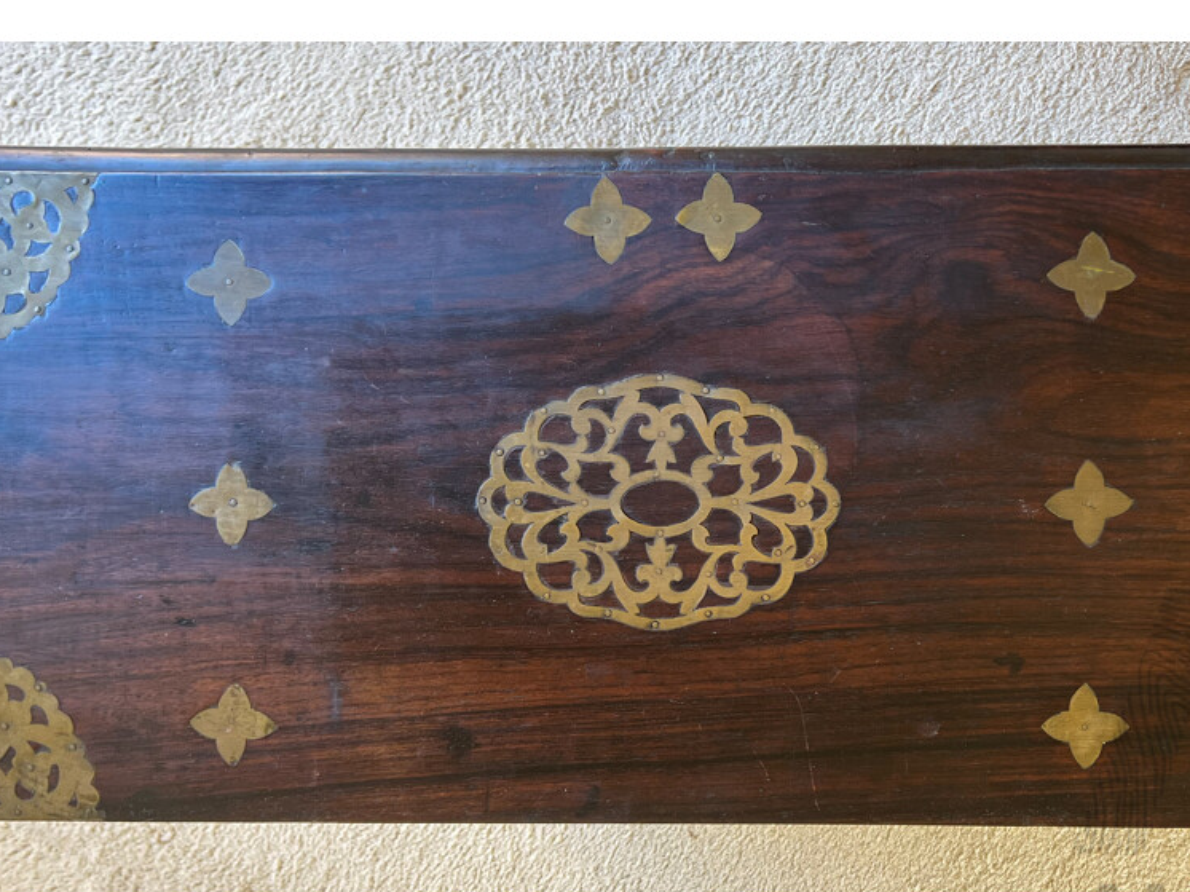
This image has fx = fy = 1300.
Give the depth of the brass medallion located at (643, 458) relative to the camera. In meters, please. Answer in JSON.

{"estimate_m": 0.833}

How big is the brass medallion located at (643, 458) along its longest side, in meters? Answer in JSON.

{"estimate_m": 0.230}

